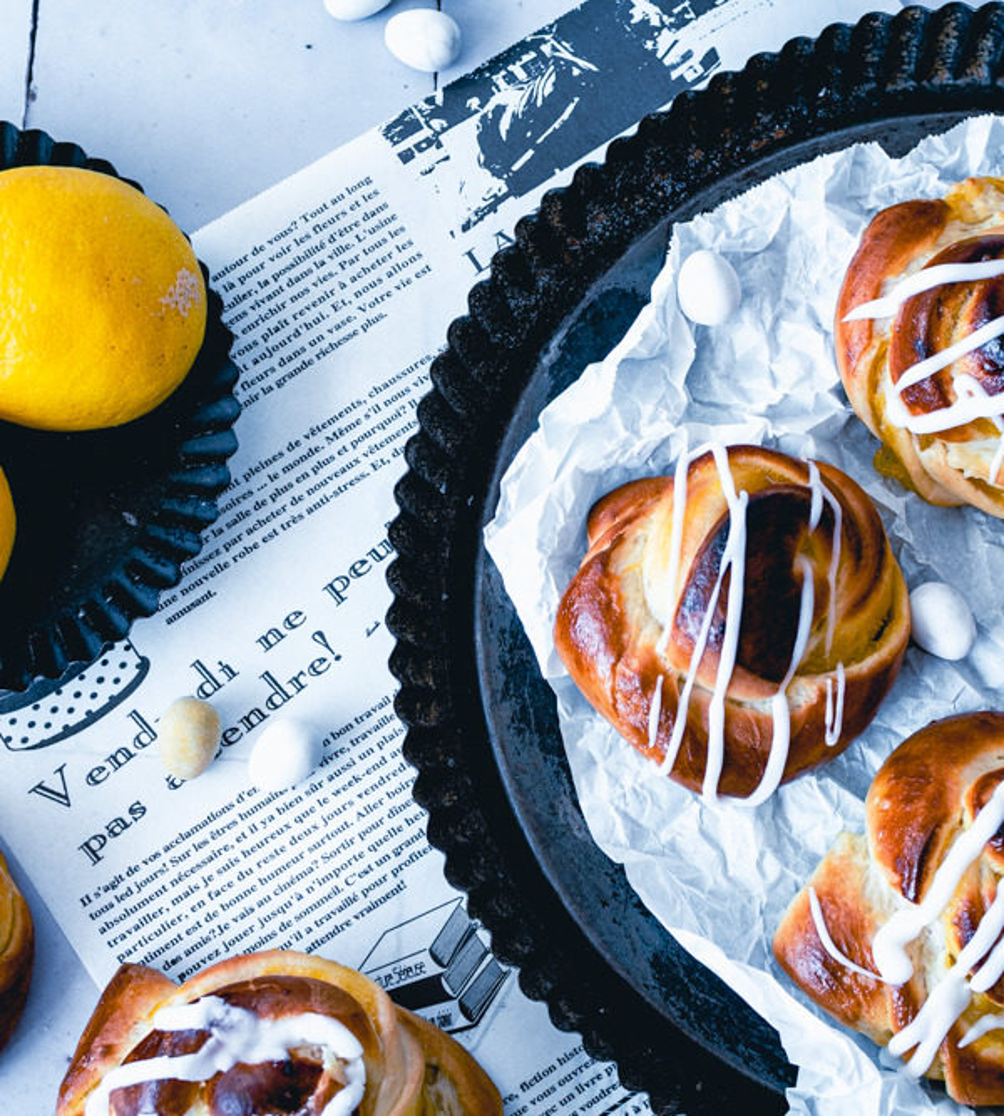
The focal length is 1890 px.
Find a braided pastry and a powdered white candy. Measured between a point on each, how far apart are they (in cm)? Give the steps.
Braided pastry: at (735, 616), depth ≈ 51.1 cm
Powdered white candy: at (708, 288), depth ≈ 54.2 cm
Gap in the image plane ≈ 9.3 cm
Depth gap = 54.2 - 51.1 = 3.1 cm
Distance = √(gap in the image plane² + depth gap²) = √(9.3² + 3.1²) = 9.8 cm
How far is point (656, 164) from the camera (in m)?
0.564
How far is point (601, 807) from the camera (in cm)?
54.0
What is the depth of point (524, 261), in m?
0.560
